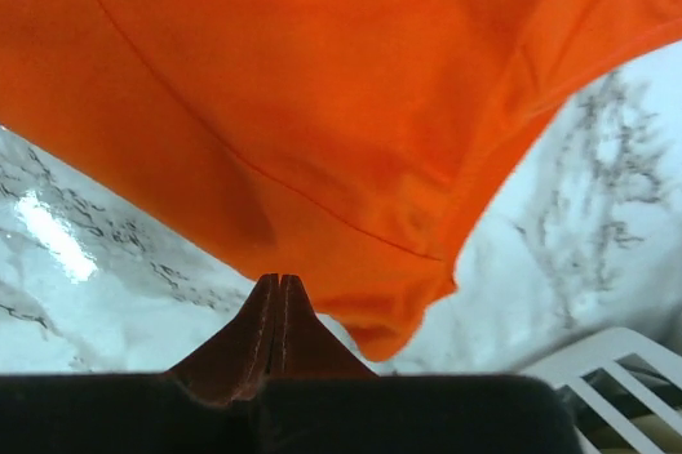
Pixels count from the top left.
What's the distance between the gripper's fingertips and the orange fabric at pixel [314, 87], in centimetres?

6.4 cm.

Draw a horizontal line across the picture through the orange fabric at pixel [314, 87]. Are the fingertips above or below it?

Below.

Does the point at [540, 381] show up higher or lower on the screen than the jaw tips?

Lower.

